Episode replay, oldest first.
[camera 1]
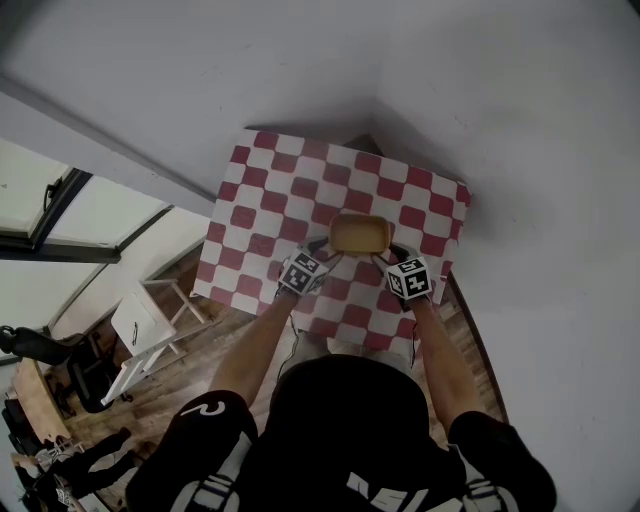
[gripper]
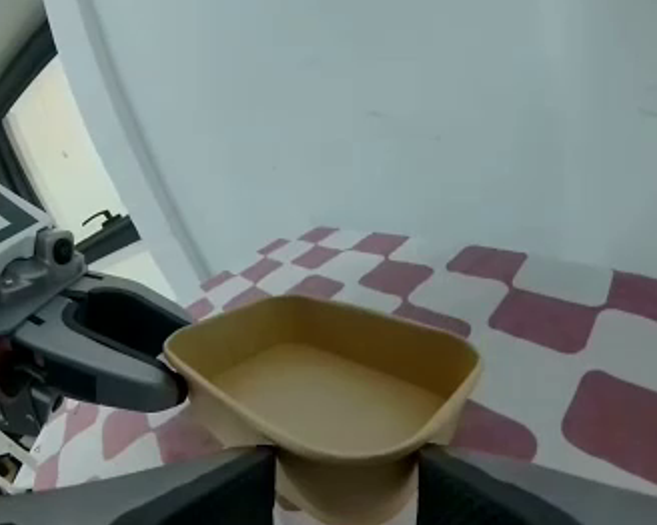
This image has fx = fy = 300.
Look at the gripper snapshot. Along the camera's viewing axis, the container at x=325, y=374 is 0.154 m out.
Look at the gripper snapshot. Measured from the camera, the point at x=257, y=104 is 0.622 m away.
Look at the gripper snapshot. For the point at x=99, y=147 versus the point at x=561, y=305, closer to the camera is the point at x=561, y=305.
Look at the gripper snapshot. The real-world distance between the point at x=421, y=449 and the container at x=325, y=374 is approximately 0.079 m.
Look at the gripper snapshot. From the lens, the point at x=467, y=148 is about 0.604 m away.
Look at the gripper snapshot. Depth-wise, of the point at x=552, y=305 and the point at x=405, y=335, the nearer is the point at x=405, y=335.
